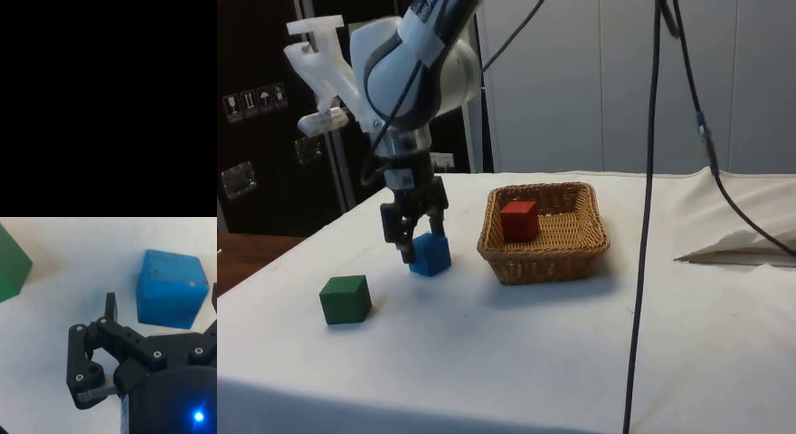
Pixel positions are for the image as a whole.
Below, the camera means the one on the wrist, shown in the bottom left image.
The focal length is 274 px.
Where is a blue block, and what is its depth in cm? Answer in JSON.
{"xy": [170, 289], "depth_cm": 22.4}
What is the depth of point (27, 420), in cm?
46.9
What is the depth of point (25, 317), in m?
0.309
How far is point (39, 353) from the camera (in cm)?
35.0
